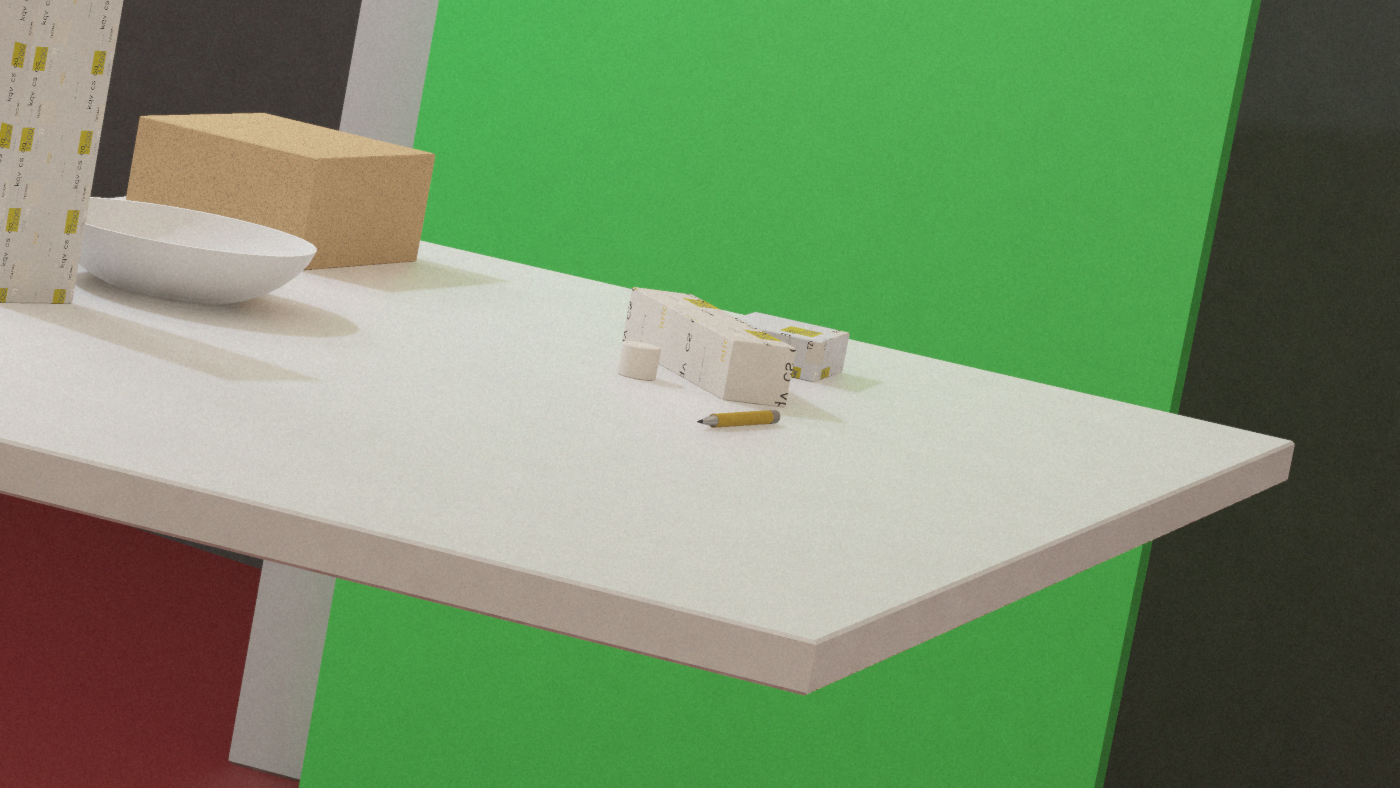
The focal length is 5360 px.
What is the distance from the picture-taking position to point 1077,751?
526.8 centimetres

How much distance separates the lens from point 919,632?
2.98 m

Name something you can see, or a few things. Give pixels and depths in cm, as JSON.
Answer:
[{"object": "cylinder", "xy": [639, 360], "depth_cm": 357.3}]

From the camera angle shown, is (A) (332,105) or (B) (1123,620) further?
(A) (332,105)

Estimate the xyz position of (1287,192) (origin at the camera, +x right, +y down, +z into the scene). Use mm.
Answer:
(644, -221, 5873)

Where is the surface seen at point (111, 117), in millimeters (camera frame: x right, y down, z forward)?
(-747, -351, 6800)

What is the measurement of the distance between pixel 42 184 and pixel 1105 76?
6.515 feet

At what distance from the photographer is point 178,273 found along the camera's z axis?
349.5 centimetres

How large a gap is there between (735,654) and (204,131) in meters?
1.13

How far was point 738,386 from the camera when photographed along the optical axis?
355.7 centimetres

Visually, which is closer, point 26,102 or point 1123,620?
point 26,102

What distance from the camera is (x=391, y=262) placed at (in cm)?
391.6

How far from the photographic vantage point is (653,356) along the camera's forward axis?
11.733 feet

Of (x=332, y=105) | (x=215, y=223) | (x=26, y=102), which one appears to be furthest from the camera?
(x=332, y=105)

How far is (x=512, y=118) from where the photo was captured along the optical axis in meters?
5.40

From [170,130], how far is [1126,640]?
1.69 m

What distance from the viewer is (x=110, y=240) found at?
3490mm

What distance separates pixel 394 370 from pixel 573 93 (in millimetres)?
1981
